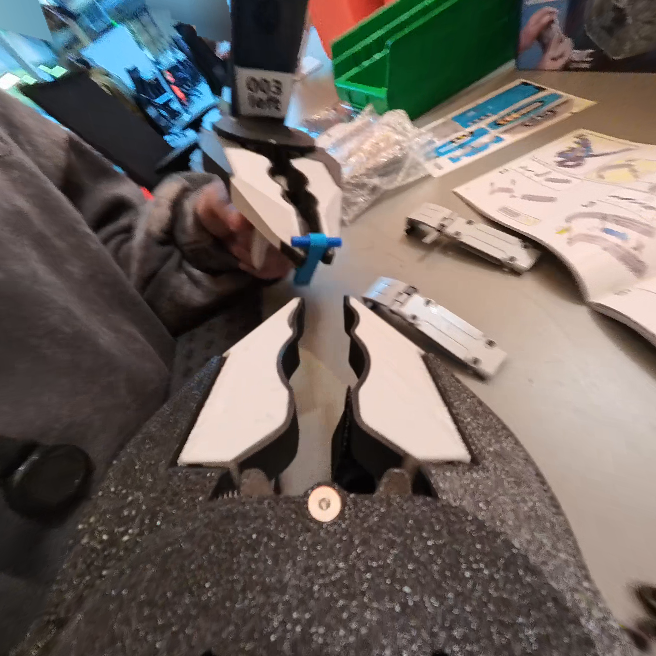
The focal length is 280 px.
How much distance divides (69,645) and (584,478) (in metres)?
0.193

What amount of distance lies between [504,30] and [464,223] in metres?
0.366

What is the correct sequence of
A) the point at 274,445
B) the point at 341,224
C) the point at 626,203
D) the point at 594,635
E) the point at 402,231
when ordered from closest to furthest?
the point at 594,635 → the point at 274,445 → the point at 626,203 → the point at 402,231 → the point at 341,224

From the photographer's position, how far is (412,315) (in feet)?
0.647

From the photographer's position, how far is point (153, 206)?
257 mm

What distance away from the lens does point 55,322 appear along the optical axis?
175 millimetres

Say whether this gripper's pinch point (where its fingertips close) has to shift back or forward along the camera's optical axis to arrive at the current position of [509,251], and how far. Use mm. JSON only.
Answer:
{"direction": "forward", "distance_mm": 62}

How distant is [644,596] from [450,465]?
13.4 centimetres

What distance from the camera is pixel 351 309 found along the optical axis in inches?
4.82

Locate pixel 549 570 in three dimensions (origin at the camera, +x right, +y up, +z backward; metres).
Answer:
(0.037, -0.041, -0.047)

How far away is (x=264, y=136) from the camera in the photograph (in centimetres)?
18.7

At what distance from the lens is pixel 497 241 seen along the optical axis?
222mm

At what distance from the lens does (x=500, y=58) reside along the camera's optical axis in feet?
1.313

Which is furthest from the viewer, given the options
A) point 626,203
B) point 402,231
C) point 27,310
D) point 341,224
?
point 341,224

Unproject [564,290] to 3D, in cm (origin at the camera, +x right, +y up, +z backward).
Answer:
(16.5, 2.6, -19.2)

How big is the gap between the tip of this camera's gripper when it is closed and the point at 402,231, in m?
0.181

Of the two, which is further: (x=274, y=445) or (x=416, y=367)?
(x=416, y=367)

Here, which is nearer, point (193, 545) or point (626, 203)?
point (193, 545)

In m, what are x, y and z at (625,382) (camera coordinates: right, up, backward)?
(0.164, -0.030, -0.151)

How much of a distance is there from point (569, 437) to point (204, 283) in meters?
0.305

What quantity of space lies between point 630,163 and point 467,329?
19.7cm

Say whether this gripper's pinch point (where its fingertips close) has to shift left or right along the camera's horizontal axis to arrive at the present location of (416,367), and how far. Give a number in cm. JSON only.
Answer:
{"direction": "right", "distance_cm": 2.9}

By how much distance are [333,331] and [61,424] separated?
0.621 feet

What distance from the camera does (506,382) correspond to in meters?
0.174

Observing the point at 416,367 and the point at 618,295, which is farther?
the point at 618,295

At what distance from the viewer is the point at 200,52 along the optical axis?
95.59 inches

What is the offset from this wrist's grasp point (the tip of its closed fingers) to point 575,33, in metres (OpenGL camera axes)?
(0.279, 0.315, -0.157)
